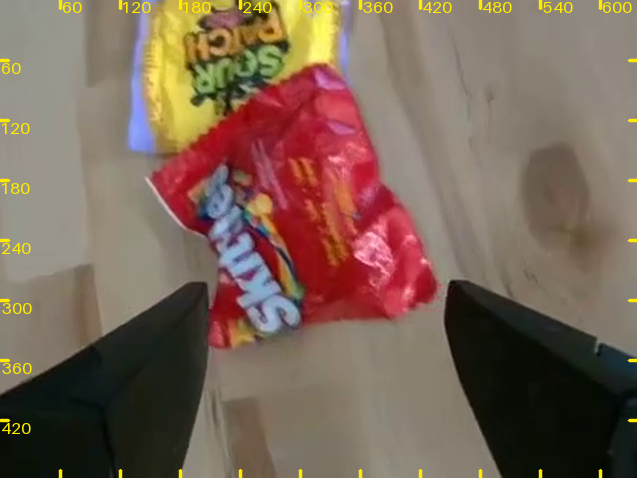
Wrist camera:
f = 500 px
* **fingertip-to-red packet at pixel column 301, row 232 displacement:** left by 6 millimeters / up by 1 millimeter / forward by 38 millimeters
